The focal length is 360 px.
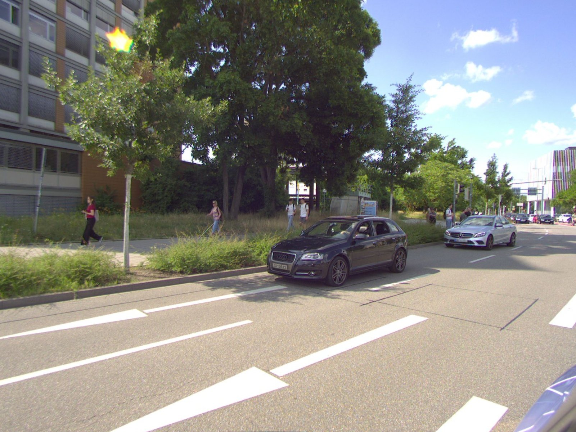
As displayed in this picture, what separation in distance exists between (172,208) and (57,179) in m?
7.95

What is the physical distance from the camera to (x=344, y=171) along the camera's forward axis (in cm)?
2098

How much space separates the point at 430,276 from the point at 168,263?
6192 millimetres

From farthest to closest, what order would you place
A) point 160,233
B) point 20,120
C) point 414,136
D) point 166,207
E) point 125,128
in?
point 20,120
point 166,207
point 414,136
point 160,233
point 125,128

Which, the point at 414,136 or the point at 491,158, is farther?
the point at 491,158

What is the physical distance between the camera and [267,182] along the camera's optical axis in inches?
1059

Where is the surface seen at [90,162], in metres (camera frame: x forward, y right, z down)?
(23.03, -13.04, -3.37)

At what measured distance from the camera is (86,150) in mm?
7728

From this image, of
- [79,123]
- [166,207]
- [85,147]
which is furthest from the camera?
[166,207]

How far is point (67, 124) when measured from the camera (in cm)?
729

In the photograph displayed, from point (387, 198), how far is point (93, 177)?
44935mm

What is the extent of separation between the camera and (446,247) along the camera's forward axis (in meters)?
15.7

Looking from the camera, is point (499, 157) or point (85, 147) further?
point (499, 157)

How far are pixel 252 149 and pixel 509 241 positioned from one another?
12.7 m

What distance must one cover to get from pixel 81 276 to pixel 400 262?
7.30 m

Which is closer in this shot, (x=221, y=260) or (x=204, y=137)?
(x=221, y=260)

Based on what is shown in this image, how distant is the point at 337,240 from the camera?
25.8 feet

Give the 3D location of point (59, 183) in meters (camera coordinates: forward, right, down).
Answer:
(21.42, -14.09, -1.95)

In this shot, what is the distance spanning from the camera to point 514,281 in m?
8.19

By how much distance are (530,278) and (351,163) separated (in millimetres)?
16729

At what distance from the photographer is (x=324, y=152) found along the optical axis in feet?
67.3

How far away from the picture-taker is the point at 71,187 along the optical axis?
22.0m

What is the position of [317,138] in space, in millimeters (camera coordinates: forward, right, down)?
(19214, 1557, -4013)
